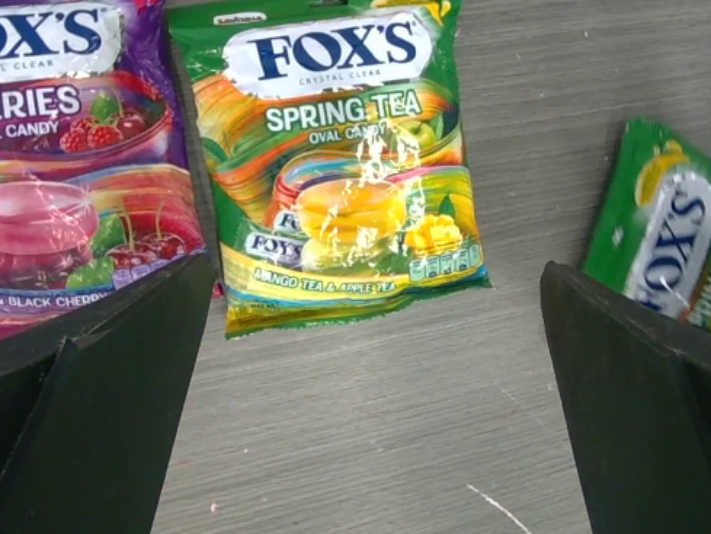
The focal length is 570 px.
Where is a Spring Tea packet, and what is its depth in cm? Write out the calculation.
Position in the image: (327, 86)
Endpoints: (209, 170), (462, 137)
Size in the image = sqrt((462 - 209)**2 + (170 - 137)**2) = 255 px
Real size ~ 12.2 cm
Distance from the camera = focal length * real size / size in the image = 570 * 12.2 / 255 = 27.3 cm
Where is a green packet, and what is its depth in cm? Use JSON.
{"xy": [669, 246], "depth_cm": 31.1}
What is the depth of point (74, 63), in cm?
23.1
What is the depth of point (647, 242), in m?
0.311
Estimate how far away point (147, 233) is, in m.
0.249
